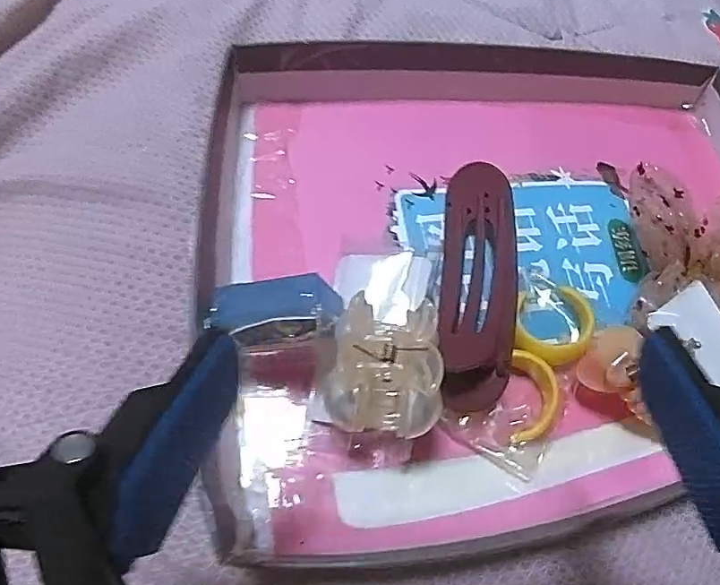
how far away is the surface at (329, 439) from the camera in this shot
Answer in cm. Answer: Depth: 20.3 centimetres.
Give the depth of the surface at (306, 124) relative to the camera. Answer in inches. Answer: Depth: 10.7 inches.
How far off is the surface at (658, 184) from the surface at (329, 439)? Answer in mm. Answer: ~177 millimetres
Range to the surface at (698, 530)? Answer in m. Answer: Its depth is about 0.190 metres.
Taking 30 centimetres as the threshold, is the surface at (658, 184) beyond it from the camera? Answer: No.
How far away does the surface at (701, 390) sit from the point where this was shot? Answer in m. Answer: Its depth is about 0.080 metres.
